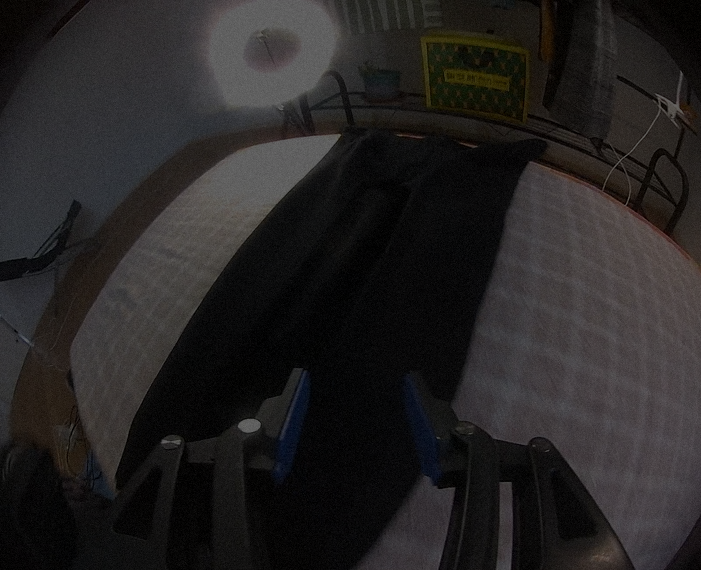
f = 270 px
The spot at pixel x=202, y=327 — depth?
It's about 0.207 metres away.
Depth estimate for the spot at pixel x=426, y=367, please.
That's 0.163 metres.
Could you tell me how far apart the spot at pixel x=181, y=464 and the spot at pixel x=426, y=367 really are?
About 0.144 metres, straight-line.
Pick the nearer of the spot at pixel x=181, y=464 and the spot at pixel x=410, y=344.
The spot at pixel x=181, y=464, it seems.
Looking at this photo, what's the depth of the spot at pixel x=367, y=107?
It's about 0.804 metres away.
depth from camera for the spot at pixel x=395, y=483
0.129 metres.
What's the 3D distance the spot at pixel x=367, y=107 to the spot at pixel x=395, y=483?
My estimate is 1.064 metres.
